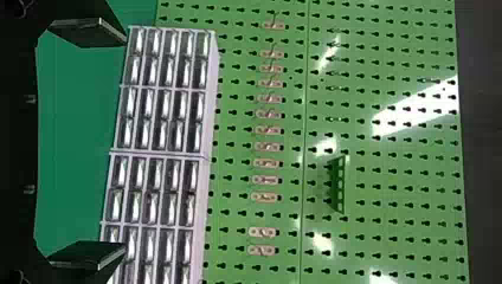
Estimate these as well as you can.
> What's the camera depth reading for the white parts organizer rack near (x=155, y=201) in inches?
23.2
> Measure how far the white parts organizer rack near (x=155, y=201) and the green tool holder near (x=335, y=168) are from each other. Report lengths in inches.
19.8
